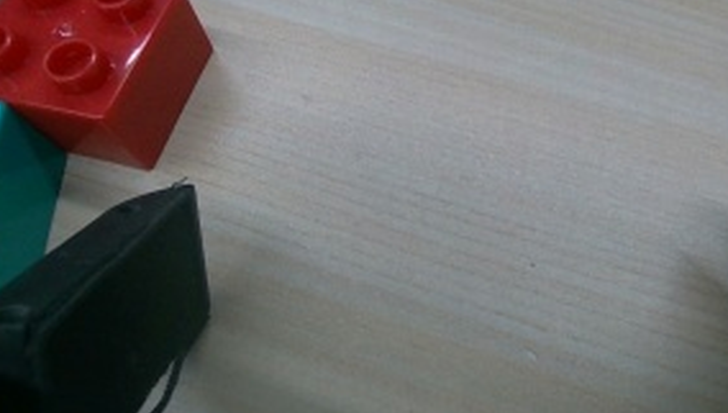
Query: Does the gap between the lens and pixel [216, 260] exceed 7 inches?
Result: No
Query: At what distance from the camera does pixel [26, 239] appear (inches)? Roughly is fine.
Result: 4 inches
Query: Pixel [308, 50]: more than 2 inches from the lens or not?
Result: Yes
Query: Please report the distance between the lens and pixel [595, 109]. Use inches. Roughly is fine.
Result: 4 inches
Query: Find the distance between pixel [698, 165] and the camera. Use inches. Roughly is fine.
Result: 4 inches
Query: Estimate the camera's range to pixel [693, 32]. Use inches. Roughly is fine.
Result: 5 inches
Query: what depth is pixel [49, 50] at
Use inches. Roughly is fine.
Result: 4 inches
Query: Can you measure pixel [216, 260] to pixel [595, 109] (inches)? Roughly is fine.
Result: 3 inches
